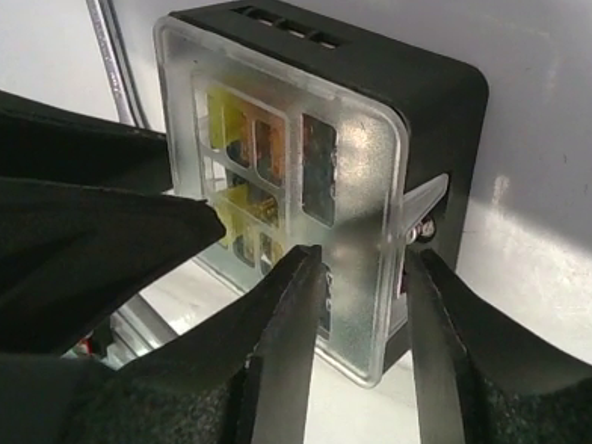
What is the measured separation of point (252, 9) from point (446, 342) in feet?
0.398

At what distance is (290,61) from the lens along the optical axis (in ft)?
0.462

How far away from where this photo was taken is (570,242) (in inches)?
5.60

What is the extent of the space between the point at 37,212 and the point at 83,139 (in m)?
0.044

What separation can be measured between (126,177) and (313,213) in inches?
2.95

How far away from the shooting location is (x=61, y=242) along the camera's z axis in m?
0.157

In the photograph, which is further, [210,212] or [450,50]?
[210,212]

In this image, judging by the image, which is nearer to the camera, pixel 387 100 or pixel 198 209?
pixel 387 100

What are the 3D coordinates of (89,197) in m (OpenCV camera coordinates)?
(-0.051, -0.007, 0.156)

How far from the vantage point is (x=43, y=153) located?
0.610 feet

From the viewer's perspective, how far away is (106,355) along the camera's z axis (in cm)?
47.3

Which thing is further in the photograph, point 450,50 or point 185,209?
point 185,209

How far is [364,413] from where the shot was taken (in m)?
0.248

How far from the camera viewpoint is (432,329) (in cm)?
9.7

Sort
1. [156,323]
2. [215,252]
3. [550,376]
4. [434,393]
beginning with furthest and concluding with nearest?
[156,323] → [215,252] → [434,393] → [550,376]

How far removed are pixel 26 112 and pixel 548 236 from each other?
15.0 centimetres

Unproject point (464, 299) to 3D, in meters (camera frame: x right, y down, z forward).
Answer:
(0.030, 0.014, 0.102)

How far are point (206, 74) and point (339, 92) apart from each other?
0.048 m

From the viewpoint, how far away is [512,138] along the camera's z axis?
0.142 meters

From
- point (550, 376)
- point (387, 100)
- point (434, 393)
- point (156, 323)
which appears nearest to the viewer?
point (550, 376)

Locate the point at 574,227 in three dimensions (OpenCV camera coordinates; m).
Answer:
(0.069, 0.001, 0.140)

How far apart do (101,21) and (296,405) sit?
21.1 cm

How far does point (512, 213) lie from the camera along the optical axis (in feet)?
0.498
